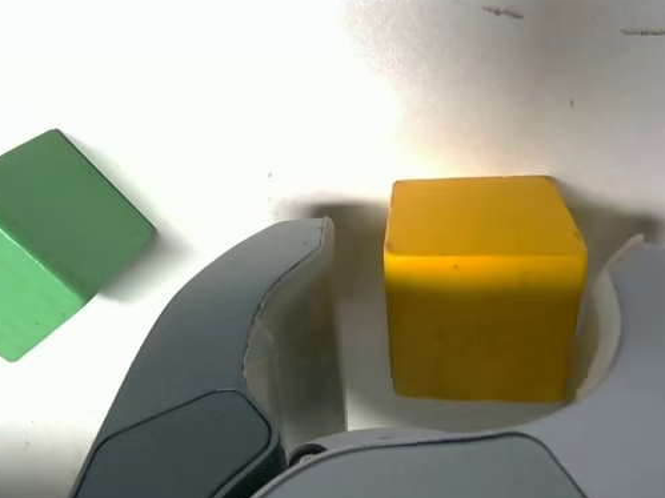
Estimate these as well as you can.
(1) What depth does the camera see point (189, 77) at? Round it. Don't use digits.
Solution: thirteen centimetres
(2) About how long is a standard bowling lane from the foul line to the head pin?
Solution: It is about 60 feet, or roughly 18.3 meters, long.
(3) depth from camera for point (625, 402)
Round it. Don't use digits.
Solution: six centimetres
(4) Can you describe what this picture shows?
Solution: A gray gripper's jaws are open around a yellow block on a pale surface, with a green block off to the left.
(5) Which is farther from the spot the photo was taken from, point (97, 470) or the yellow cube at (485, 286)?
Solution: the yellow cube at (485, 286)
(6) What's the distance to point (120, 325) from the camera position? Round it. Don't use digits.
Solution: eighteen centimetres
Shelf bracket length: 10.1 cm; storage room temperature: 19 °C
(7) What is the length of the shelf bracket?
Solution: 10.1 cm
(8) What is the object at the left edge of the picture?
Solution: A green block
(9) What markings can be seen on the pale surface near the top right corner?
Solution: There are a couple of short, dark scuff-like marks on it.
